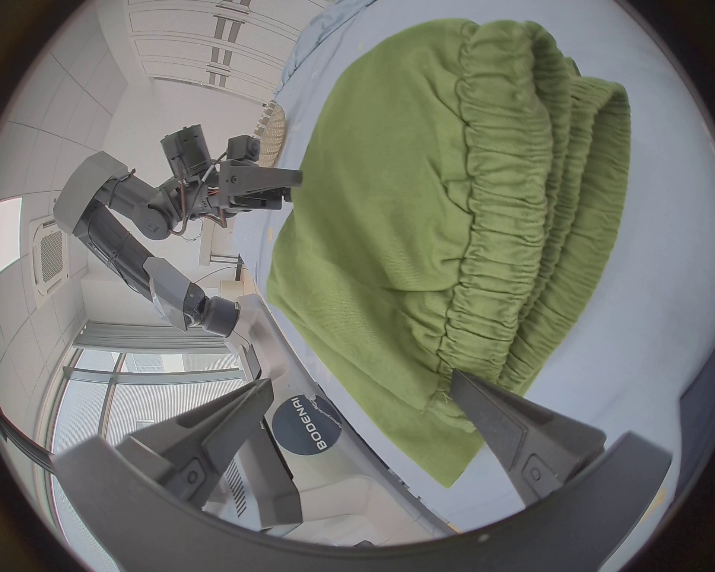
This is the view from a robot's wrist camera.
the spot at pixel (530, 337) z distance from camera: 0.072 meters
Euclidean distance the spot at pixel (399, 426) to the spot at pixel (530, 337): 0.093 meters
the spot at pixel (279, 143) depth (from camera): 0.392 meters
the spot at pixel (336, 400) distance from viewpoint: 0.189 meters
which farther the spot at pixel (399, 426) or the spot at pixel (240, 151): The spot at pixel (240, 151)
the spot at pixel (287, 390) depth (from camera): 0.221 meters
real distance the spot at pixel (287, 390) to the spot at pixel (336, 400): 0.074 meters
